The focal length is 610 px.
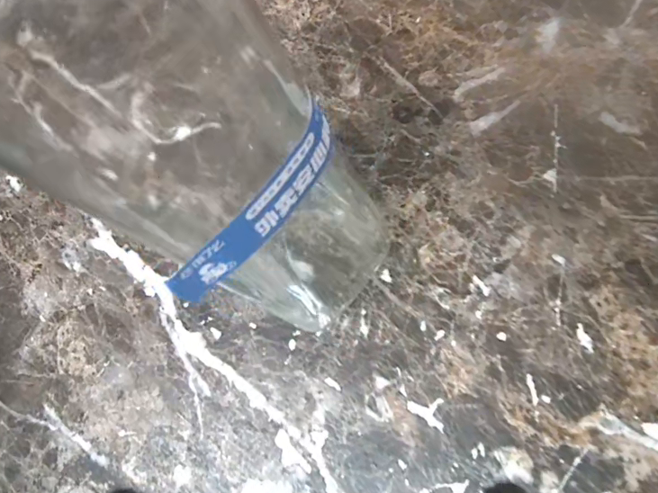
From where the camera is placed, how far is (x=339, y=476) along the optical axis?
0.862 feet

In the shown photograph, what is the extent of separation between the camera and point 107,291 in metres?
0.309

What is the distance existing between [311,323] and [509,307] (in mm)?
82

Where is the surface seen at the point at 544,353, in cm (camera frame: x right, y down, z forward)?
(8.3, 3.7, 24.3)

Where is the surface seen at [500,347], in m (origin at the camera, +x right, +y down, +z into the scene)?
(0.068, 0.036, 0.248)

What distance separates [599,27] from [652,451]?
0.506ft

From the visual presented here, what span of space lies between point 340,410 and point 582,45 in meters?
0.176

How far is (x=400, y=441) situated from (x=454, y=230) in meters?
0.083

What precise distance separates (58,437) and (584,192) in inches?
10.53

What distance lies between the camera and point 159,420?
0.957ft

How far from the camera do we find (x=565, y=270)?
243 mm

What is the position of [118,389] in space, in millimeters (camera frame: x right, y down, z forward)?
(-103, 63, 301)

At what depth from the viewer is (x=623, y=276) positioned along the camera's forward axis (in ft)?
0.776

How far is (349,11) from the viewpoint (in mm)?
284

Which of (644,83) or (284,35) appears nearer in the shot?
(644,83)

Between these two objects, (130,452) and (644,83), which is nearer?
(644,83)

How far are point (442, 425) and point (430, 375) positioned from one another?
1.8 centimetres

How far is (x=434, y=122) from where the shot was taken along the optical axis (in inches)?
10.45

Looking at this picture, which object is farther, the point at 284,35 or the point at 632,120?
the point at 284,35

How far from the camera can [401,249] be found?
10.40 inches

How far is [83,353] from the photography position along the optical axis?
1.016ft
